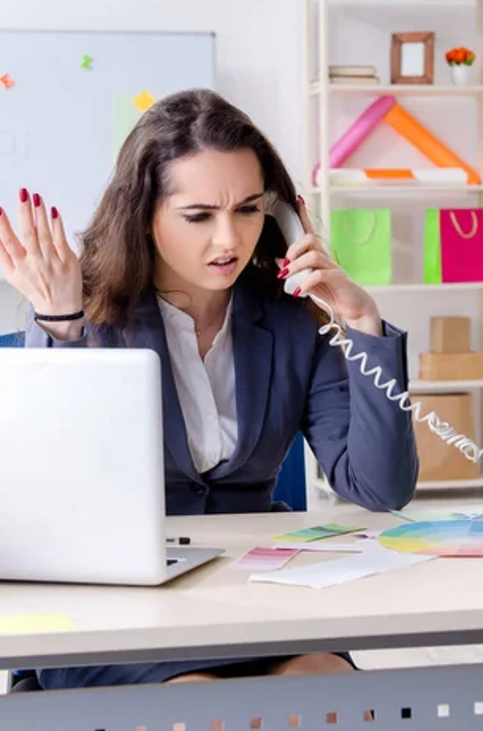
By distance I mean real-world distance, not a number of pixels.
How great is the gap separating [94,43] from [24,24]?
0.95ft

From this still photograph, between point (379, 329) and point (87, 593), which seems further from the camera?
point (379, 329)

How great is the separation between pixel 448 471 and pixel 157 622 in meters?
3.67

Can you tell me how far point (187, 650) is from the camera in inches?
46.6

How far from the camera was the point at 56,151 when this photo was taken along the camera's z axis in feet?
14.6

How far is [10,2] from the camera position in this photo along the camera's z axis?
4562 millimetres

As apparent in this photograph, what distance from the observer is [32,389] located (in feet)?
4.35

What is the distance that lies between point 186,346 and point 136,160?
0.98ft

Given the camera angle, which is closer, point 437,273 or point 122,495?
point 122,495

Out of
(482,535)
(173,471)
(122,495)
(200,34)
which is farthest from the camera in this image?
(200,34)

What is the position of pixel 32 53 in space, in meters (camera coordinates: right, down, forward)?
(-0.72, -1.08, 4.44)

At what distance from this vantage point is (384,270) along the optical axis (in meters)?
4.70

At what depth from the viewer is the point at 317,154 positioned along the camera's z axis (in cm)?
487

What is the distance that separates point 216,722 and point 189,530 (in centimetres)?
44

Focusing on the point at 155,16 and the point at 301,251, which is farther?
the point at 155,16

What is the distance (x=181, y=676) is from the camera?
1461 millimetres

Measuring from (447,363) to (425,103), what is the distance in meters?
1.01

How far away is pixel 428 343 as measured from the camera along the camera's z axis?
16.4 ft

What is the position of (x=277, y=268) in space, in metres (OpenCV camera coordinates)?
(0.06, -0.16, 2.08)

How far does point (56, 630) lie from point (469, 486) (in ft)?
12.1

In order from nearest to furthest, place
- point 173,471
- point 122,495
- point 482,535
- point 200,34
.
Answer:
point 122,495 → point 482,535 → point 173,471 → point 200,34

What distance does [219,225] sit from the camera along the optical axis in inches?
74.4

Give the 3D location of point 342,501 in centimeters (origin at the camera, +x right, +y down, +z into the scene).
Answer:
(38, 51, 480)
